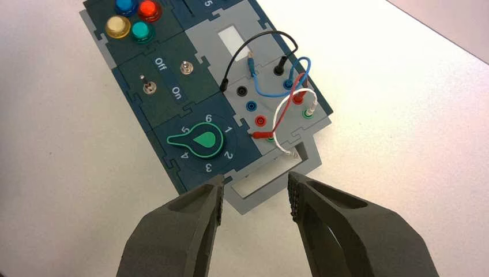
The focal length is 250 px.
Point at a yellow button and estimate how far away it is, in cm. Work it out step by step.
Pixel: (117, 26)
Endpoints: (118, 15), (118, 38)
Size in the image = 38 - 15 = 23 px
Real size ≈ 2.9 cm
Depth = focal length · real size / size in the image = 250 · 2.9 / 23 = 31.5 cm
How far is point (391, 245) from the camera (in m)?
0.070
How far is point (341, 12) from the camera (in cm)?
43.8
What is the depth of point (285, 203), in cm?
37.7
